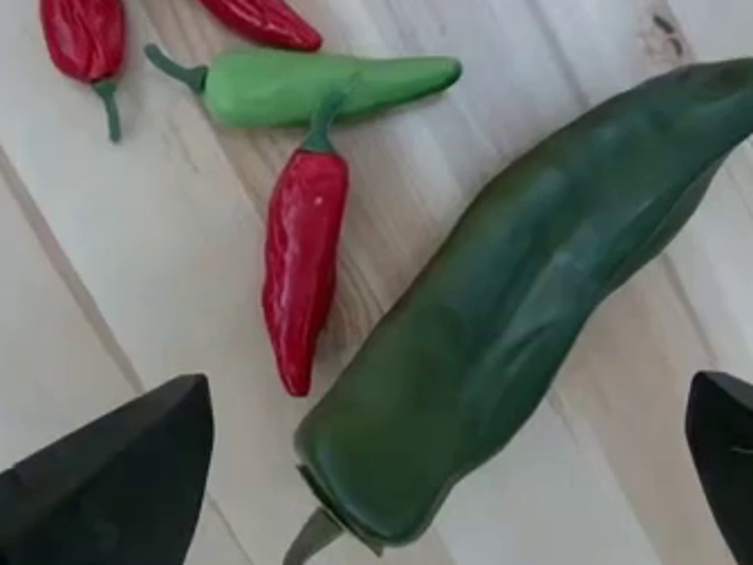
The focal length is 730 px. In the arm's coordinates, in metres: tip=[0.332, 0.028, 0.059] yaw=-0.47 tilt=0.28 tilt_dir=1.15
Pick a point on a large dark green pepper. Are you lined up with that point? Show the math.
Large dark green pepper: pixel (521, 299)
Where the gripper would land: (444, 366)
Gap right in the picture ≈ 0.015 m
Gap up in the picture ≈ 0.013 m
Picture right, in the arm's axes = (cos(yaw), sin(yaw)) = (cos(-0.47), sin(-0.47)) = (0.892, -0.453)
Picture up, in the arm's axes = (-sin(yaw), cos(yaw)) = (0.453, 0.892)
Move = gap right · picture right + gap up · picture up = 0.015 · (0.892, -0.453) + 0.013 · (0.453, 0.892) = (0.019, 0.005) m
New position = tip + move = (0.332, 0.028) + (0.019, 0.005) = (0.351, 0.033) m
Length of the move = √(0.019² + 0.005²) = 0.01965 m
Lined up (within 0.02 m)? 0.01965 < 0.02, so yes
